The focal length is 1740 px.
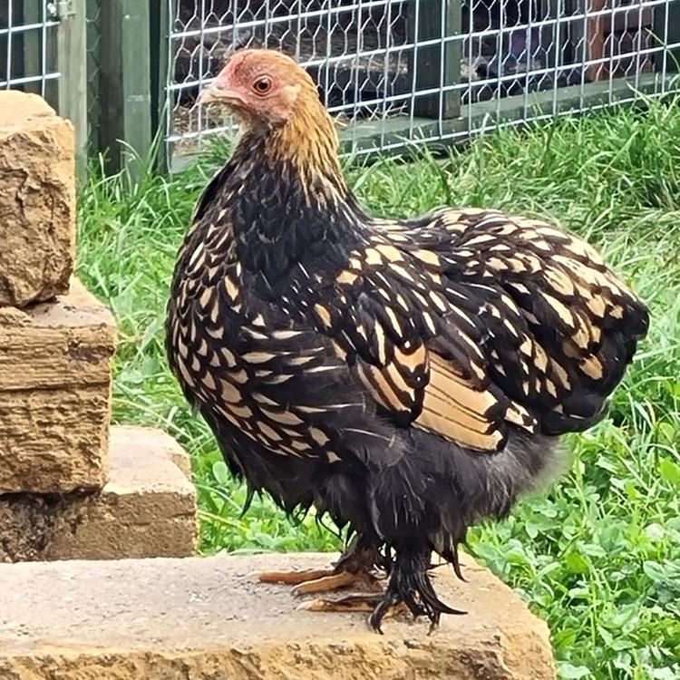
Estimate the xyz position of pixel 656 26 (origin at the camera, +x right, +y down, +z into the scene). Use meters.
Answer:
(1.39, -1.37, 7.65)

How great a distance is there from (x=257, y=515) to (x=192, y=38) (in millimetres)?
2731

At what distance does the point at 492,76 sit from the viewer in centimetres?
712

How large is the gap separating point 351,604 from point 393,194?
3.17 metres

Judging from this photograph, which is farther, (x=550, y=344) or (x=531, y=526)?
(x=531, y=526)

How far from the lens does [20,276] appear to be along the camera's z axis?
131 inches

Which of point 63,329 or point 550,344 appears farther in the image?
point 63,329

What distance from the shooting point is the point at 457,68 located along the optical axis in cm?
680

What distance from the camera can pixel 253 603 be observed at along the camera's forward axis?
288 centimetres

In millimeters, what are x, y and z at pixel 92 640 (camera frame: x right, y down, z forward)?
(-383, 464, 2693)

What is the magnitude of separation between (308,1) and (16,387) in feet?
11.5

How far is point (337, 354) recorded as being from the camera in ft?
8.47

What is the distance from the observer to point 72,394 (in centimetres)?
343

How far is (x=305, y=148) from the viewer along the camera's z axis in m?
2.60

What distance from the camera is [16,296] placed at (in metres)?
3.34

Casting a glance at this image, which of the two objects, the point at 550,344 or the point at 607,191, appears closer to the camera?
the point at 550,344

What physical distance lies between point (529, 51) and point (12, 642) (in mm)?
4910

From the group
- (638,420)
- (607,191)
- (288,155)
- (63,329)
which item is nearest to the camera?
(288,155)

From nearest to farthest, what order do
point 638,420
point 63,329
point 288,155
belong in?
point 288,155, point 63,329, point 638,420

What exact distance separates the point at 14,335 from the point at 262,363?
3.21 feet

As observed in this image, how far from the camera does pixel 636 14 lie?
7.62 m

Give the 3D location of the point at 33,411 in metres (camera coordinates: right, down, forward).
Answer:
(-0.60, 0.14, 3.44)

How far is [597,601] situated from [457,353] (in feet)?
3.68
